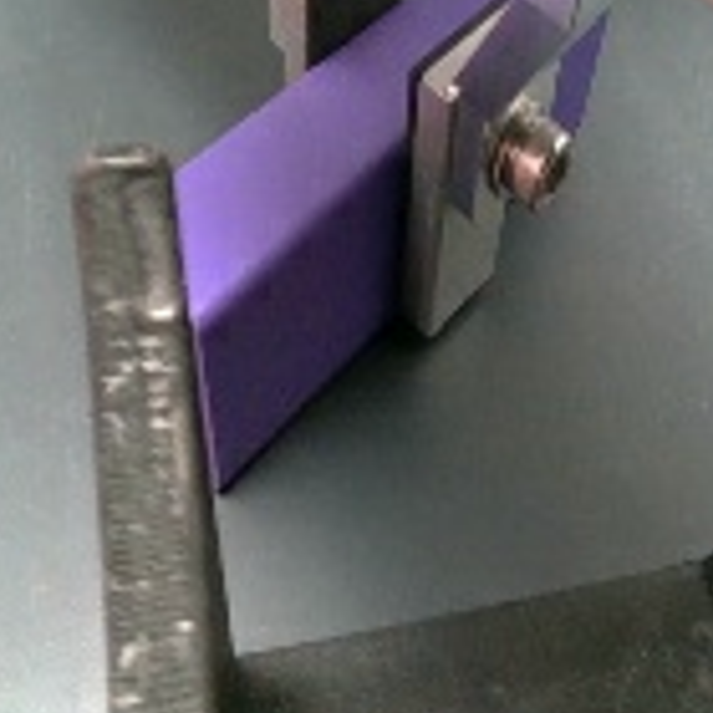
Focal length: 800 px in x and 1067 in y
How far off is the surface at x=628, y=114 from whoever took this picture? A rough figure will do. Estimated at 18 centimeters.
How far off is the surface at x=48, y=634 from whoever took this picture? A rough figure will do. Estimated at 11 centimeters.
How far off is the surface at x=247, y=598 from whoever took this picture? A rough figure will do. Estimated at 12 centimeters.
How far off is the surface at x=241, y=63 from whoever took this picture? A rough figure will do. Estimated at 18 centimeters.
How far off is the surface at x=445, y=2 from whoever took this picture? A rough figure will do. Estimated at 14 centimeters.
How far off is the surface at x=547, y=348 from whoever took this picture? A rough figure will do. Estimated at 15 centimeters.
